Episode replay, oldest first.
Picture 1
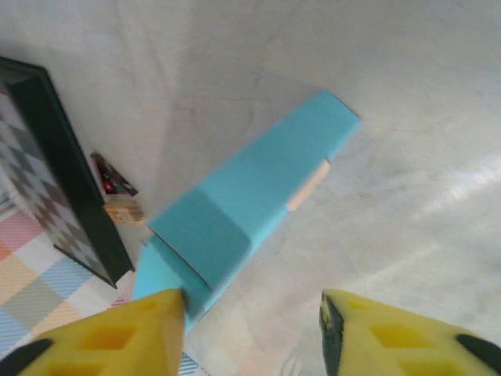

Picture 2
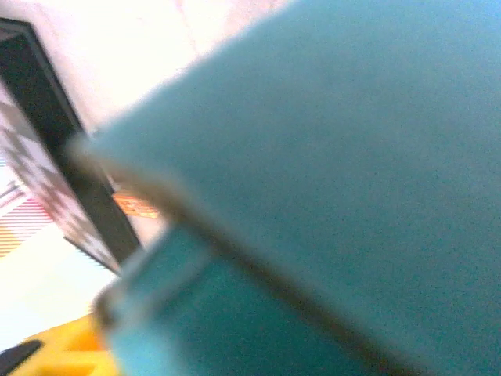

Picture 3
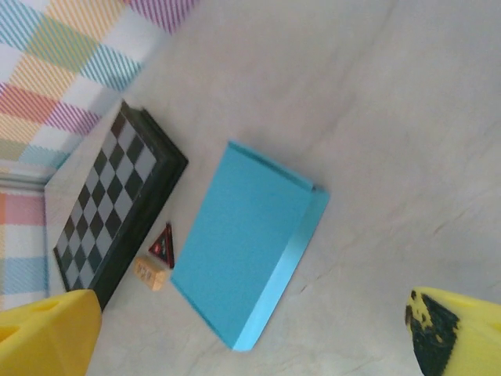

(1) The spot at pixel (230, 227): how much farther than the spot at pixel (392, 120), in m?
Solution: 0.068
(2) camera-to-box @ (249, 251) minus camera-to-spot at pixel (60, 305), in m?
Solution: 0.249
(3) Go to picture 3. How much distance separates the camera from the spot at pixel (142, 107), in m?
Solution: 0.560
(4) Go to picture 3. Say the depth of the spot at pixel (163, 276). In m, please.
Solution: 0.461
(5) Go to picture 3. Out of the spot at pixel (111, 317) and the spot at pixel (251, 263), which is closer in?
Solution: spot at pixel (251, 263)
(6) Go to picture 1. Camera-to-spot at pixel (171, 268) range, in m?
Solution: 0.091
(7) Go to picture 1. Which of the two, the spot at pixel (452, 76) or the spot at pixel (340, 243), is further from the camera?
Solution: spot at pixel (340, 243)
